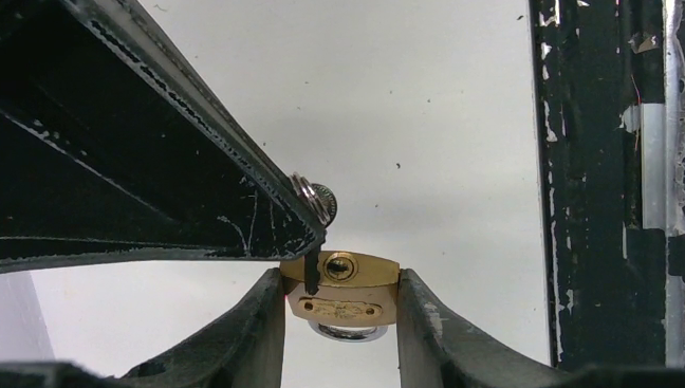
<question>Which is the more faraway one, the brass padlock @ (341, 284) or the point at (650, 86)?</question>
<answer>the point at (650, 86)</answer>
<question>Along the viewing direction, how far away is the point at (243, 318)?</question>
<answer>9.9 cm</answer>
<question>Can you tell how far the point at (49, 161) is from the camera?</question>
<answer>9.0 cm</answer>
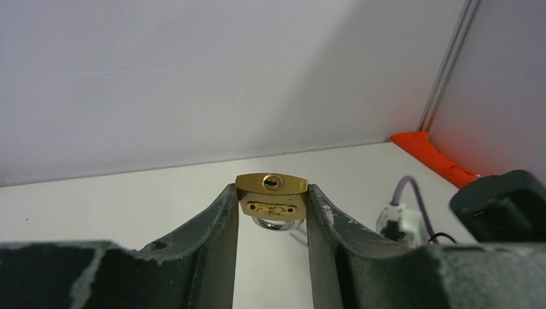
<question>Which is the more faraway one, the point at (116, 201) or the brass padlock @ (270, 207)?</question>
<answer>the point at (116, 201)</answer>
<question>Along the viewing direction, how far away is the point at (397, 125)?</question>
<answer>90.6 cm</answer>
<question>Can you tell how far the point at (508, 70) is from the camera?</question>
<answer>68.5 cm</answer>
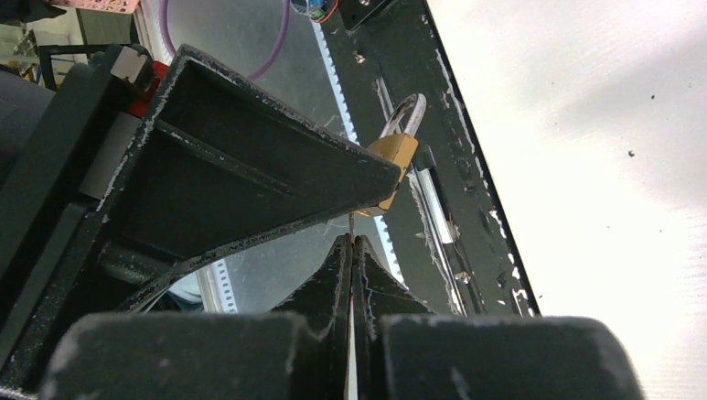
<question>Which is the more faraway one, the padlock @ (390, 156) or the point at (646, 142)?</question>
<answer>the point at (646, 142)</answer>
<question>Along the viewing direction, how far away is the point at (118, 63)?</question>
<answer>11.1 cm</answer>
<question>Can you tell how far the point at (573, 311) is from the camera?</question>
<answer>28.5 cm</answer>
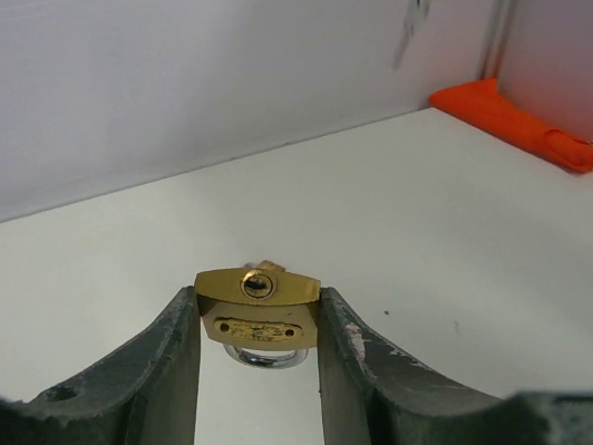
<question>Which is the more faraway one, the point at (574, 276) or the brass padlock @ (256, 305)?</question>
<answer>the point at (574, 276)</answer>
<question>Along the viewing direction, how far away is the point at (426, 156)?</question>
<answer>71.7 cm</answer>
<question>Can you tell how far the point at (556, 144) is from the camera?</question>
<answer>69.8 cm</answer>
